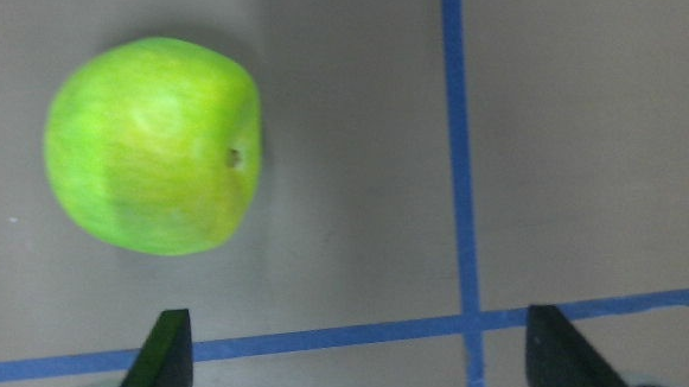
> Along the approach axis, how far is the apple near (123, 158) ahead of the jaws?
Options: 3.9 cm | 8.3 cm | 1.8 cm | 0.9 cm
3.9 cm
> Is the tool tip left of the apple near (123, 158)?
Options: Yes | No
No
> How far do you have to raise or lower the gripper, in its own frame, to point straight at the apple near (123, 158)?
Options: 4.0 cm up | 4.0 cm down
4.0 cm up
